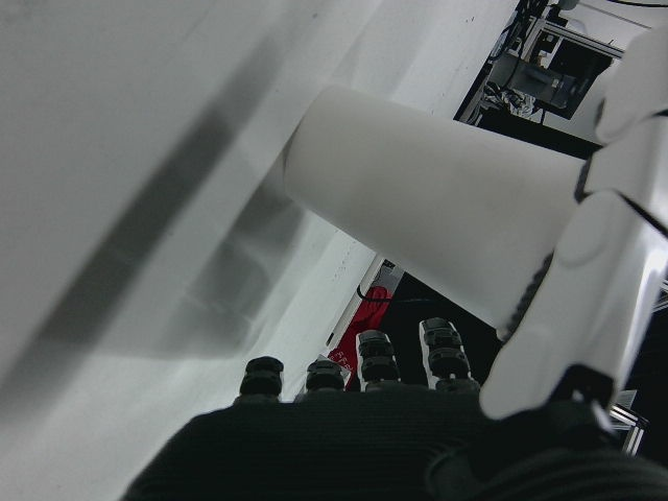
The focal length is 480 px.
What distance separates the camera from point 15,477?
12.8 cm

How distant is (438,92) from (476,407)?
366mm

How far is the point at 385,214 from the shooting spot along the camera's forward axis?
174 mm

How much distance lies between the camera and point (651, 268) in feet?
0.261

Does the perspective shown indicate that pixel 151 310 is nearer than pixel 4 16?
No

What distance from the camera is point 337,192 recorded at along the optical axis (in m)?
0.182

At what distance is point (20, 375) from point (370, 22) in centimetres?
17.7

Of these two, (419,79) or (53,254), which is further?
(419,79)

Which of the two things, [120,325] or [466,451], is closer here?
[466,451]

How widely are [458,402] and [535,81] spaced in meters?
1.254

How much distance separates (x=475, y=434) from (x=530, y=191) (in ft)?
0.300

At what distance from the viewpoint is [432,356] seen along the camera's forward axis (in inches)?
6.91

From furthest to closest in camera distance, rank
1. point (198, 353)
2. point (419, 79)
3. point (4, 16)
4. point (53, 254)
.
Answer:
point (419, 79) > point (198, 353) > point (53, 254) > point (4, 16)

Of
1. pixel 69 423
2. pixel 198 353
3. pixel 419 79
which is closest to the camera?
pixel 69 423

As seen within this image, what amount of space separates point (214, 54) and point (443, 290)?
11.4 cm

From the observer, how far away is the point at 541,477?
0.222 feet

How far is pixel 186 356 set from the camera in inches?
7.57

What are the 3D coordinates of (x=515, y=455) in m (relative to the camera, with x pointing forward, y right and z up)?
(0.072, 0.027, -0.030)

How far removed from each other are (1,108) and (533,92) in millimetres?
1285

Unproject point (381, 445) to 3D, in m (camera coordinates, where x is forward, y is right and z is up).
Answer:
(0.084, 0.008, -0.033)

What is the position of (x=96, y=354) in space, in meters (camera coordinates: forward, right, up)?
(0.136, -0.067, -0.028)

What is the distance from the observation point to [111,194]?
0.364 feet

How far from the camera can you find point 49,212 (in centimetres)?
9.7
